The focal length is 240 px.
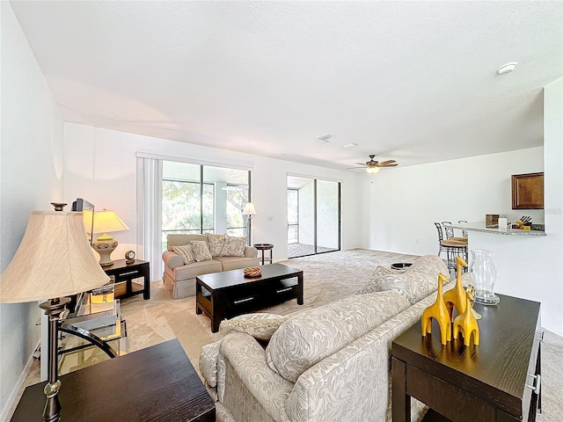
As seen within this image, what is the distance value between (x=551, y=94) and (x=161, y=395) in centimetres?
432

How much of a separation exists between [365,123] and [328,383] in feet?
11.7

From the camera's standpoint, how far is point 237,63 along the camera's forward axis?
2.18 metres

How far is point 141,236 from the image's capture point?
14.3ft

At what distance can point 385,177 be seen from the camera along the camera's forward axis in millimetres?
7766

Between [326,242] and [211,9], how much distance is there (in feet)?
24.3

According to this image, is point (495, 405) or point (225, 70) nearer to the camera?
point (495, 405)

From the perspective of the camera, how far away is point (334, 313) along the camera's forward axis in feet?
3.62

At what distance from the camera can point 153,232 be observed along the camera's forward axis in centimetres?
442

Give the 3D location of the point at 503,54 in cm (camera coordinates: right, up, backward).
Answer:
(188, 133, -206)

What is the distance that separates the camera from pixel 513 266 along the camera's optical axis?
316 centimetres

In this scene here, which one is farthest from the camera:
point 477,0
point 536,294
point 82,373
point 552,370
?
point 536,294

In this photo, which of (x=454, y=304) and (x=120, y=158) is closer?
(x=454, y=304)

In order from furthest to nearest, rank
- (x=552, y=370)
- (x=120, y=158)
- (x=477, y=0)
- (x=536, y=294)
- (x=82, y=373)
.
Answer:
(x=120, y=158) → (x=536, y=294) → (x=552, y=370) → (x=477, y=0) → (x=82, y=373)

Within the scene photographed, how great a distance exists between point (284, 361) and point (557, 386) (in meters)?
2.33

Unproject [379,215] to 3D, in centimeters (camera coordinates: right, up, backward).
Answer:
(320, -16, -794)

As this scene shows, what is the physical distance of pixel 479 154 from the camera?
5.73 meters

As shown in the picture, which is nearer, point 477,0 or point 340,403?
point 340,403

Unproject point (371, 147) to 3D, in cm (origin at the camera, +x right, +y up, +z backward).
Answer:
(186, 131, -502)

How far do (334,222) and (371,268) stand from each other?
2.79 meters

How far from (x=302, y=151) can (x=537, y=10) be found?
4.02 meters

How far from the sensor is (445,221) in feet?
21.0

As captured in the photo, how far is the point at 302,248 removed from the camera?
8.02 m
